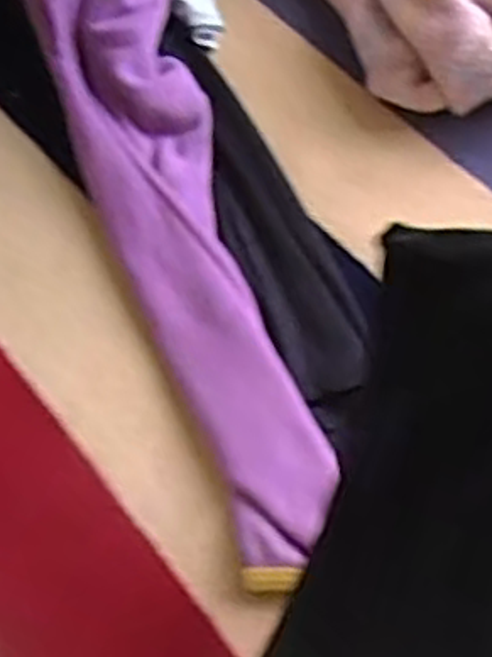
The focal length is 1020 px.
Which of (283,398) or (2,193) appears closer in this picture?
(283,398)

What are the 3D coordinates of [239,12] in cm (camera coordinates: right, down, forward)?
(-0.7, -27.2, 86.2)

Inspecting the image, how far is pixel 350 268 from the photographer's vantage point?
74.8cm

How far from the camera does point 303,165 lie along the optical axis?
0.791 metres

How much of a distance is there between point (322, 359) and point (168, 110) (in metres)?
0.236

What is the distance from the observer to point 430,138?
784 millimetres

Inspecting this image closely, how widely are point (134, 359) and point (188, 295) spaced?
0.057 meters

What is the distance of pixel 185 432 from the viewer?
688 millimetres

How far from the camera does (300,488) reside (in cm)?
66.2

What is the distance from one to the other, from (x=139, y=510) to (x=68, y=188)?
0.850 ft

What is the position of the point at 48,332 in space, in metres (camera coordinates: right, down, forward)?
(-0.138, 0.002, 0.738)

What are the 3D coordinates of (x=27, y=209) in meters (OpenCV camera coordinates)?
(-0.164, -0.090, 0.782)

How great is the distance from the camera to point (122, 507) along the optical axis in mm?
679

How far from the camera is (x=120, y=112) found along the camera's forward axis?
79.2 centimetres

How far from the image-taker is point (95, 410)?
2.323ft

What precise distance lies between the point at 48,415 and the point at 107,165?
19.0cm

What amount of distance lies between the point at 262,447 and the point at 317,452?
35 millimetres

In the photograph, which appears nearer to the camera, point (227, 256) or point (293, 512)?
point (293, 512)

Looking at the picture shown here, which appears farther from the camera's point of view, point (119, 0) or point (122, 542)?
point (119, 0)

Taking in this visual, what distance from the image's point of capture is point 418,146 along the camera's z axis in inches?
30.67

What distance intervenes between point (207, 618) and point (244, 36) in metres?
0.471
